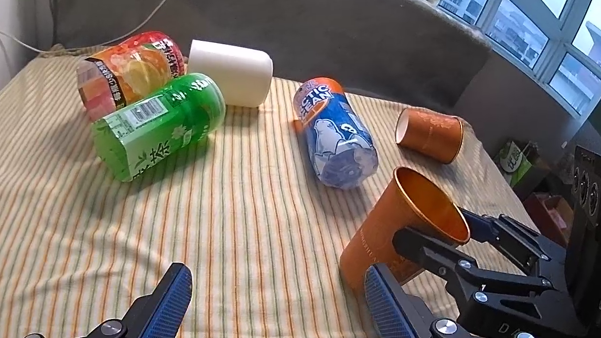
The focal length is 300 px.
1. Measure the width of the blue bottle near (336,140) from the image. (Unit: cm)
Probably around 5.9 centimetres.
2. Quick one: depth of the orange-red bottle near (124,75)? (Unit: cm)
I'd estimate 23.1 centimetres.
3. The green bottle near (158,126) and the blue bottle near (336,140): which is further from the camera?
That's the blue bottle.
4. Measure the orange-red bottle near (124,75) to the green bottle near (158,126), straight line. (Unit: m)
Close to 0.070 metres.
